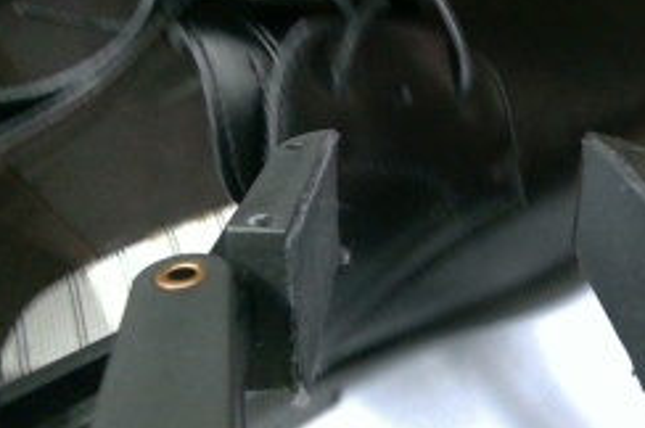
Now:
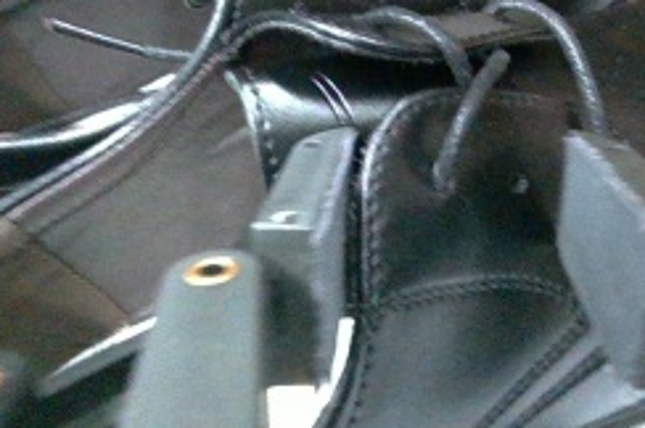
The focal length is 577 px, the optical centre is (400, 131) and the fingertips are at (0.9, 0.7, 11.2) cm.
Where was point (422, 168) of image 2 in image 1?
[324, 74]
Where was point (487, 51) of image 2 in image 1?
out of view
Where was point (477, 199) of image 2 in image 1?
[369, 105]
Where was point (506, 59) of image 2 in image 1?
out of view
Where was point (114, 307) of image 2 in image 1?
[82, 241]
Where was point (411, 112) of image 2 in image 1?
[314, 40]
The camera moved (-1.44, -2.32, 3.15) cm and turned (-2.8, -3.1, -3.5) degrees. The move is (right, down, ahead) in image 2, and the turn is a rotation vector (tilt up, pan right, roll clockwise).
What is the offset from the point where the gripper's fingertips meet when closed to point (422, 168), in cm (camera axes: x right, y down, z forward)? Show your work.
In image 1: (324, 74)
Lens distortion: small
With the camera's turn undone = (324, 74) rotated by (2.8, 3.1, 3.5) degrees = (360, 42)
Disparity in y = 42 − 168 = -126 px
Pixels from centre = 42 − 131 = -89 px
Depth = (focal length × move down − pixels from centre × move ahead) ÷ disparity = (577 × (-2.32) − (-89) × 3.15) ÷ (-126) = (-1338.64 − (-280.35)) ÷ (-126) = -1058.29 ÷ (-126) = 8.4 cm
Right of the camera = (x − centre x) × depth ÷ focal length = (422 − 400) × 8.4 ÷ 577 = 0.3 cm
Down from the camera = (y − centre y) × depth ÷ focal length = (168 − 131) × 8.4 ÷ 577 = 0.5 cm
Offset = (right, down, depth) − fingertips = (0.3, 0.5, 8.4) − (0.9, 0.7, 11.2) = (-0.6, -0.2, -2.8) cm
Is that point where the fingertips would close? maybe
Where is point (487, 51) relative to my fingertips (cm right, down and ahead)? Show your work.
In image 1: out of view, so can't triangulate
Depth ≈ 10.3 cm
Right of the camera = (x − centre x) × depth ÷ focal length = (487 − 400) × 10.3 ÷ 577 = 1.6 cm
Down from the camera = (y − centre y) × depth ÷ focal length = (51 − 131) × 10.3 ÷ 577 = -1.4 cm
Offset = (right, down, depth) − fingertips = (1.6, -1.4, 10.3) − (0.9, 0.7, 11.2) = (0.7, -2.1, -0.9) cm
Is that point where the fingertips would close? no
